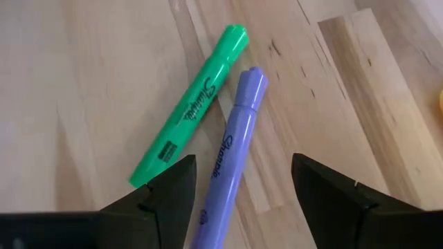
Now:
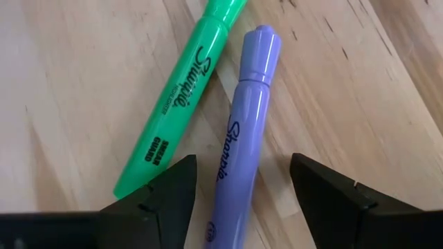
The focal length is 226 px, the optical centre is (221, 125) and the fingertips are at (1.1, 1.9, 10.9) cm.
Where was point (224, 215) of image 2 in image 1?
[214, 206]
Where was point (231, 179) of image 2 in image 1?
[222, 178]
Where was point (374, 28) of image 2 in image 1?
[335, 78]
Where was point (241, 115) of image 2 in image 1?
[234, 131]
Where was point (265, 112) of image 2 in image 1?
[251, 130]
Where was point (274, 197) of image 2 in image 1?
[252, 196]
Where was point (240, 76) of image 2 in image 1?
[235, 102]
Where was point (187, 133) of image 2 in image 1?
[190, 140]
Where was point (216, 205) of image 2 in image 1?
[210, 196]
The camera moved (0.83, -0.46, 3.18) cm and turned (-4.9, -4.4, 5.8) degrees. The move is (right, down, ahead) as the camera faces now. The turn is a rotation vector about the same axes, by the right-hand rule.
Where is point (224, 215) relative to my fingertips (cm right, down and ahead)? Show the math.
In image 1: (214, 206)
Lens distortion: small
Corrected for the turn = (214, 206) rotated by (4.9, 4.4, -5.8) degrees = (238, 184)
Shift in y = 184 - 215 = -31 px
Pixels from centre = 184 - 125 = 59 px
Depth = (focal length × move down - pixels from centre × move ahead) / shift = (226 × (-0.46) - 59 × 3.18) / (-31) = (-103.96 - 187.62) / (-31) = -291.58 / (-31) = 9.4 cm
Right of the camera = (x - centre x) × depth / focal length = (224 - 221) × 9.4 / 226 = 0.1 cm
Down from the camera = (y - centre y) × depth / focal length = (215 - 125) × 9.4 / 226 = 3.7 cm
From the fingertips = (right, down, depth) - fingertips = (0.1, 3.7, 9.4) - (1.1, 1.9, 10.9) = (-1.0, 1.8, -1.5) cm
Between the fingers? maybe
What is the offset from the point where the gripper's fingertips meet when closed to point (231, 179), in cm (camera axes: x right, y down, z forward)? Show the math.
In image 1: (222, 178)
Lens distortion: small
Corrected for the turn = (222, 178) rotated by (4.9, 4.4, -5.8) degrees = (244, 157)
Shift in y = 157 - 179 = -22 px
Pixels from centre = 157 - 125 = 32 px
Depth = (focal length × move down - pixels from centre × move ahead) / shift = (226 × (-0.46) - 32 × 3.18) / (-22) = (-103.96 - 101.76) / (-22) = -205.72 / (-22) = 9.4 cm
Right of the camera = (x - centre x) × depth / focal length = (231 - 221) × 9.4 / 226 = 0.4 cm
Down from the camera = (y - centre y) × depth / focal length = (179 - 125) × 9.4 / 226 = 2.2 cm
From the fingertips = (right, down, depth) - fingertips = (0.4, 2.2, 9.4) - (1.1, 1.9, 10.9) = (-0.7, 0.3, -1.5) cm
Between the fingers? yes
